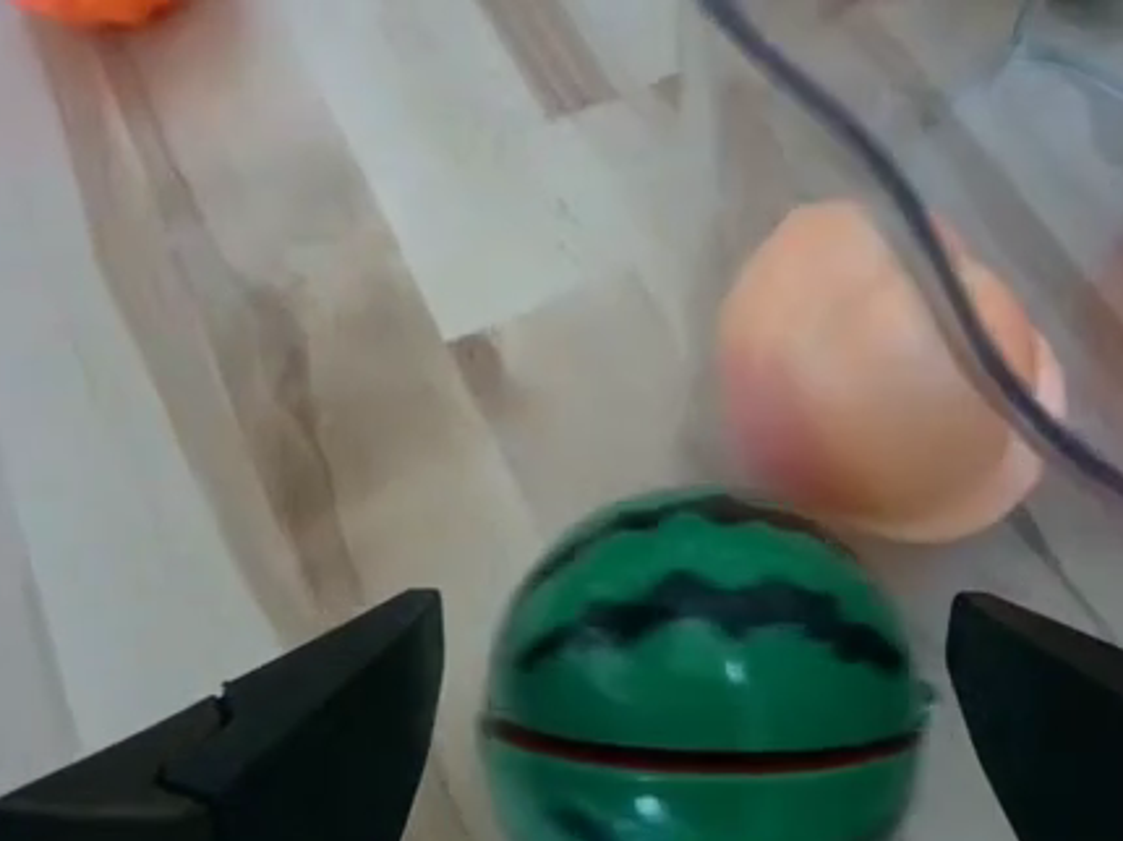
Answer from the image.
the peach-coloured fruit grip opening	1.5 inches.
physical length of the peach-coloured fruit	2.2 inches.
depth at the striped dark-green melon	3.8 inches.
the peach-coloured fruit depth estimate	5.0 inches.
